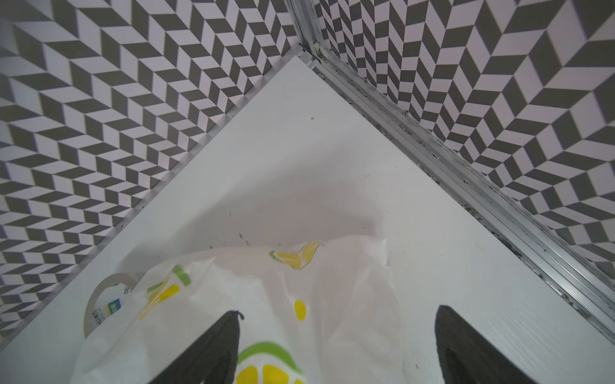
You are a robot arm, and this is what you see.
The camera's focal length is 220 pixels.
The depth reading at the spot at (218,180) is 37 cm.
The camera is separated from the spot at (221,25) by 31 cm.
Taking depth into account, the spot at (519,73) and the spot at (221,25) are 37 cm apart.
